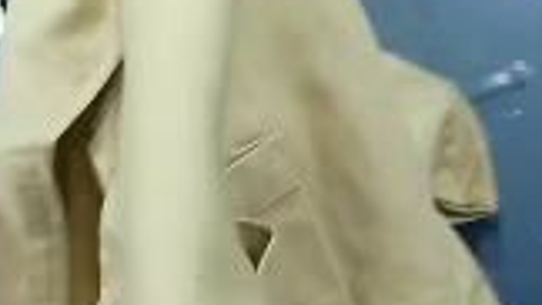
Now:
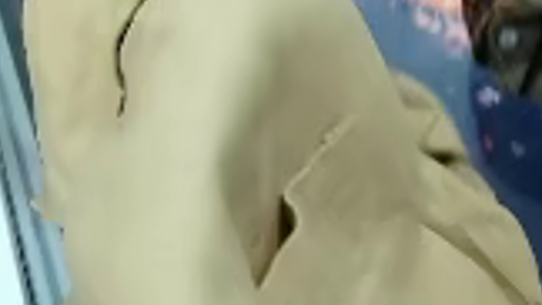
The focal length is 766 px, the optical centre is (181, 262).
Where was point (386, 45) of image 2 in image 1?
[496, 7]
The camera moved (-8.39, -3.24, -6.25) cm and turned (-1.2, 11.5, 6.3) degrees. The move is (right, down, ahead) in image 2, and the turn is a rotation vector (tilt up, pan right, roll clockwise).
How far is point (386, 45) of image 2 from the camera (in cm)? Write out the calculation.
Match in image 1: (496, 7)
Lens distortion: small
With the camera's turn undone = (496, 7) rotated by (1.2, -11.5, -6.3) degrees = (301, -20)
Disparity in x = 301 - 386 = -85 px
Pixels from centre = 301 - 181 = 120 px
Depth = (focal length * move right - pixels from centre * move ahead) / disparity = (766 * (-8.39) - 120 * (-6.25)) / (-85) = (-6426.74 - (-750)) / (-85) = -5676.74 / (-85) = 66.8 cm
